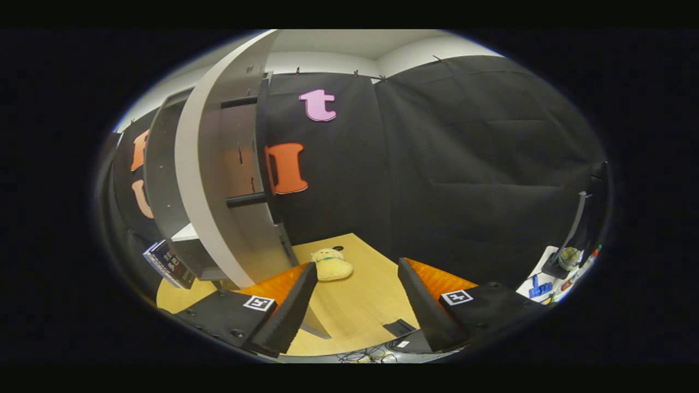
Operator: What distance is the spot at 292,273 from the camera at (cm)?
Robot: Approx. 12.6 centimetres.
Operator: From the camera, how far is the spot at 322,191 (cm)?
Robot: Approx. 97.5 centimetres.
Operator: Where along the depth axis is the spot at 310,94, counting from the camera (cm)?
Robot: Approx. 82.4 centimetres.
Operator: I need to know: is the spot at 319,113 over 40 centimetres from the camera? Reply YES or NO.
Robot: YES.
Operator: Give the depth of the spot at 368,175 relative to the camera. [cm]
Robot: Approx. 108.6 centimetres.
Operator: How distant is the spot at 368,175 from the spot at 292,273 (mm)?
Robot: Approx. 1004 millimetres.
